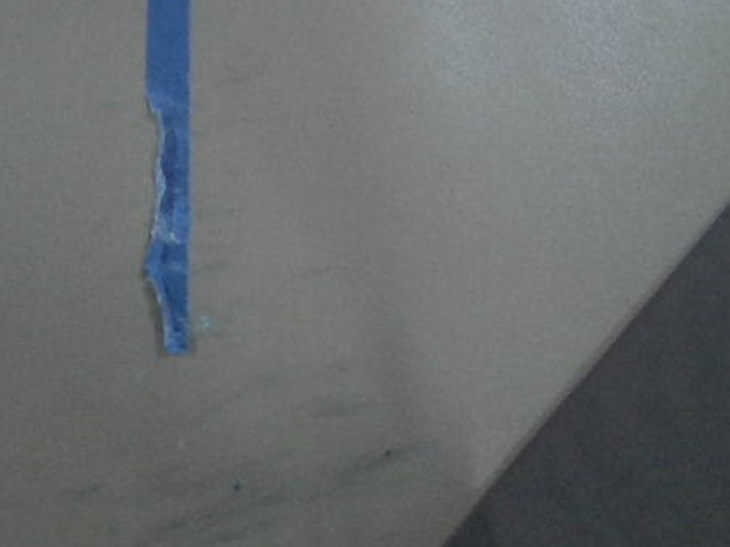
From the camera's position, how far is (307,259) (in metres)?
0.172

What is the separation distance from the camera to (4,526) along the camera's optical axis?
6.15 inches

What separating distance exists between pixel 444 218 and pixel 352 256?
2.3 cm

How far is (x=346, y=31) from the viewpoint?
183 mm

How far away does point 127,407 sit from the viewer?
0.533 ft

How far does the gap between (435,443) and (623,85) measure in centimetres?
9.9

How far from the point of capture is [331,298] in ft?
0.561

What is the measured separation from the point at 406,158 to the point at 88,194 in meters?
0.073

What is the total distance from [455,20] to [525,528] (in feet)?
0.395

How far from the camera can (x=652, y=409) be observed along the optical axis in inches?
6.85

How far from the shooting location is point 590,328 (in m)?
0.176

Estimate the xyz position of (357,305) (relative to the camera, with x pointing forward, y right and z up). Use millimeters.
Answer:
(171, -2, -7)

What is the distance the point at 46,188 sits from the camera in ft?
0.553

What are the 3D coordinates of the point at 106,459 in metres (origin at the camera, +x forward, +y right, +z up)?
(0.160, -0.054, -0.039)

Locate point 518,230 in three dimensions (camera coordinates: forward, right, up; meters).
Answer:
(0.178, 0.036, 0.010)

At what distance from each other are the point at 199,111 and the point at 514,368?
0.307ft

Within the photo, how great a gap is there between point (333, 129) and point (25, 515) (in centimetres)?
10.6

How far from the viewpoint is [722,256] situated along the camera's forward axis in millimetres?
182
